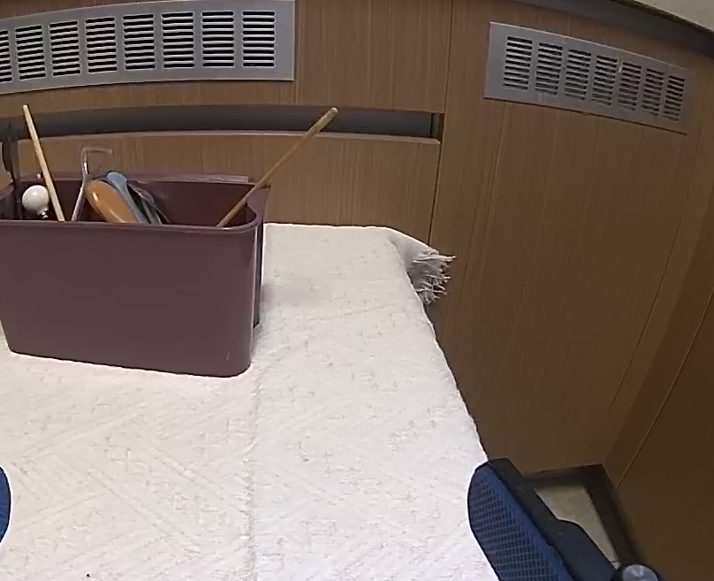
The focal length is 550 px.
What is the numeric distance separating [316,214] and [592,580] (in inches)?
20.15

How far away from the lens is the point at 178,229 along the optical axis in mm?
284

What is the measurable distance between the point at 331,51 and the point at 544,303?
397mm

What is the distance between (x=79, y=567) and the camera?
203 millimetres

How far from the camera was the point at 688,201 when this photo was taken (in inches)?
24.57

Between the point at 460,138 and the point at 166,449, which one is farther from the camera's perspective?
the point at 460,138

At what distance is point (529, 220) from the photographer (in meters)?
0.602

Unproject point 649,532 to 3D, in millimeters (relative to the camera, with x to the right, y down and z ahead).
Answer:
(487, 367, 715)

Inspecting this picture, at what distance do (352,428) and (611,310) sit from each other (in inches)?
20.46

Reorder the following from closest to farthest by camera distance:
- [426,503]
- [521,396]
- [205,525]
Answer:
[205,525] → [426,503] → [521,396]

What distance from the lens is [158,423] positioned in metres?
0.295

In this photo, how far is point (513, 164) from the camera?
0.566 metres

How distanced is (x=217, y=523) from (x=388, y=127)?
417 mm

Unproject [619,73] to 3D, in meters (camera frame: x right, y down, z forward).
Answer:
(0.308, -0.238, 0.530)

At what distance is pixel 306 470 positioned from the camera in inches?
11.04

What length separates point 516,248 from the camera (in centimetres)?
61.9

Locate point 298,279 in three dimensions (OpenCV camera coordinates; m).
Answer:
(-0.049, -0.009, 0.458)

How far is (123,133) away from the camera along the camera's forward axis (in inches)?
19.35

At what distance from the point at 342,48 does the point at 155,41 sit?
17.7 cm

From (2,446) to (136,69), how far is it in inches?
14.37

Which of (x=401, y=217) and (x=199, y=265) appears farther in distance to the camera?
(x=401, y=217)

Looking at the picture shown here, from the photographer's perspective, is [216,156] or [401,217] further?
[401,217]

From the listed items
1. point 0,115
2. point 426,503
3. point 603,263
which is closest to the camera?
point 426,503
